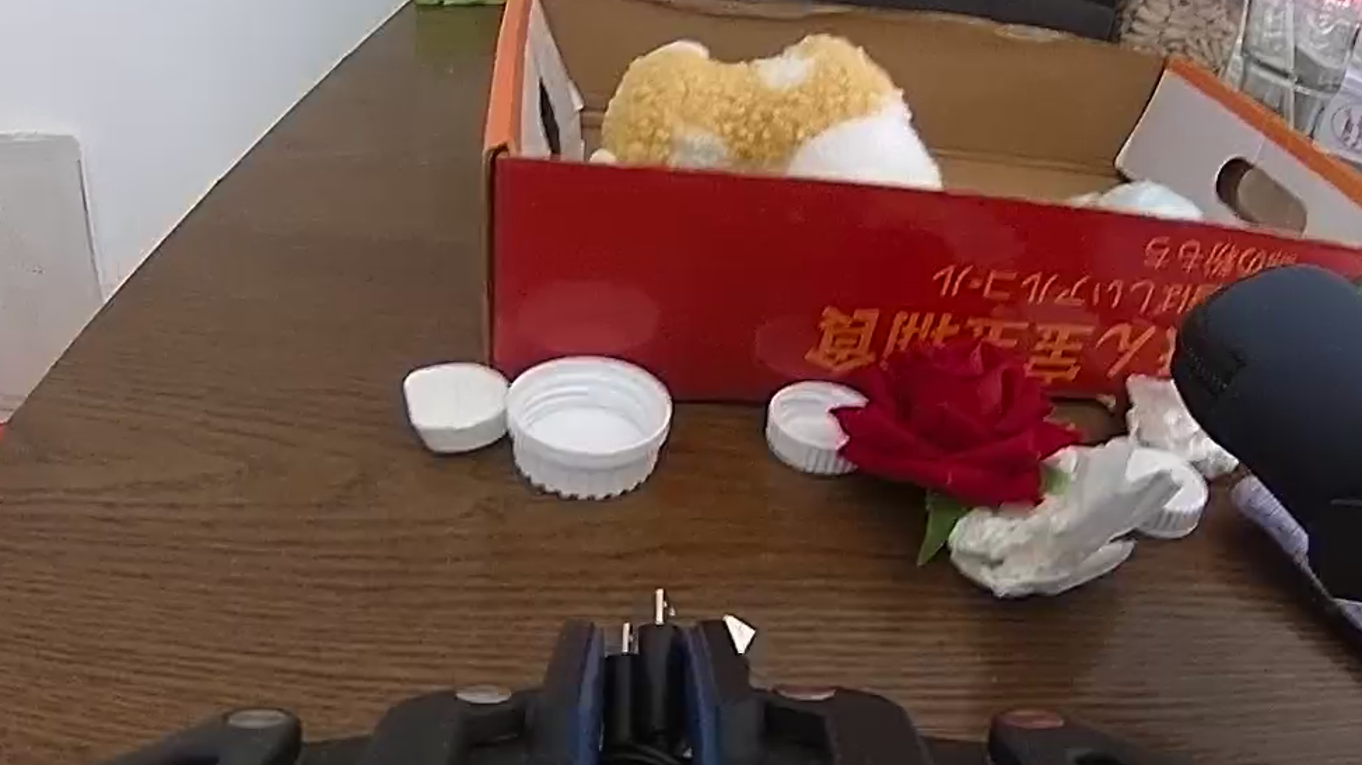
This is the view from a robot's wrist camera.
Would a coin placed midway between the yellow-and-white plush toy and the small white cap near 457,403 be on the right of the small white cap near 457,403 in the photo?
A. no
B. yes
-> B. yes
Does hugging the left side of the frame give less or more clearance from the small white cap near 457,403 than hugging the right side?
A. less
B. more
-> A. less
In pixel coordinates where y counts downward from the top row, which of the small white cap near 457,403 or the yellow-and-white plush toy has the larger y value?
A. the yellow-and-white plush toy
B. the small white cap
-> B. the small white cap
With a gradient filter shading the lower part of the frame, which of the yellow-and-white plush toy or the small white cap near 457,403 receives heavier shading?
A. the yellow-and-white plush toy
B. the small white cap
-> B. the small white cap
